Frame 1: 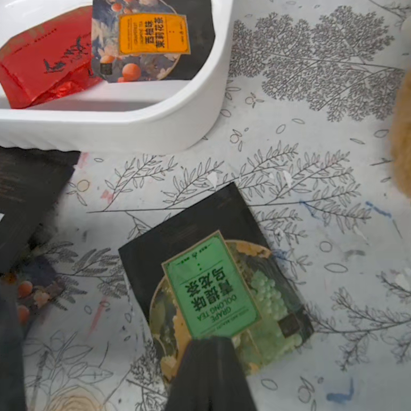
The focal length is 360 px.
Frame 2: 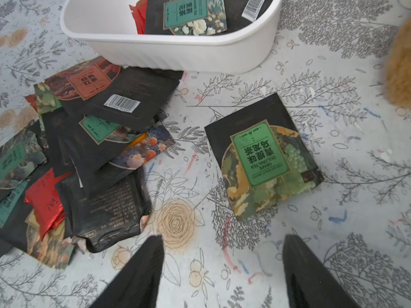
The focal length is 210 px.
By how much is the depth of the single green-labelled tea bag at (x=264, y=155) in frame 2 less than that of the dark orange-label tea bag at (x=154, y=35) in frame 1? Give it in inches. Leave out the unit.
2.7
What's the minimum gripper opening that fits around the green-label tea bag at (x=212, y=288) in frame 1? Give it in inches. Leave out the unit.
1.5
